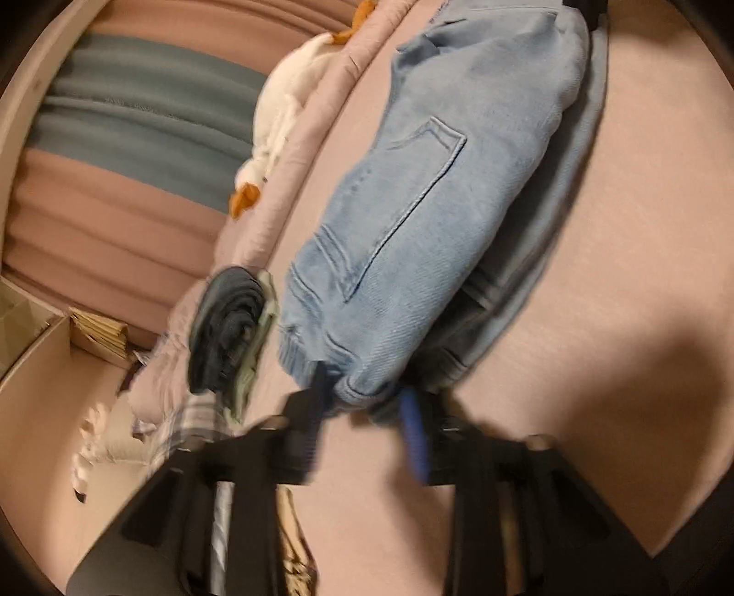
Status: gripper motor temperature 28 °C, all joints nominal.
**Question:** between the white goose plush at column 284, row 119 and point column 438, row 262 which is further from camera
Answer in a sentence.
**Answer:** Given the white goose plush at column 284, row 119 and point column 438, row 262, the farther one from the lens is the white goose plush at column 284, row 119.

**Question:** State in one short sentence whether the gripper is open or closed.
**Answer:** The gripper is partly open.

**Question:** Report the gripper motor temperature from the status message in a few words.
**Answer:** 28 °C

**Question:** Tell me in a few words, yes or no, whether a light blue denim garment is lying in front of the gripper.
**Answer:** Yes, it is.

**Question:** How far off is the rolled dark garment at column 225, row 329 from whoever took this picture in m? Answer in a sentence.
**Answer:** The camera is separated from the rolled dark garment at column 225, row 329 by 0.371 m.

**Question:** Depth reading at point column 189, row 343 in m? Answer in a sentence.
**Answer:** Point column 189, row 343 appears at a camera distance of 0.381 m.

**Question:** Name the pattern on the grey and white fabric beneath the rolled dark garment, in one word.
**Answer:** Plaid

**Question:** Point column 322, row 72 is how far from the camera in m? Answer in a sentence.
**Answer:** In this image, the depth of point column 322, row 72 is roughly 0.626 m.

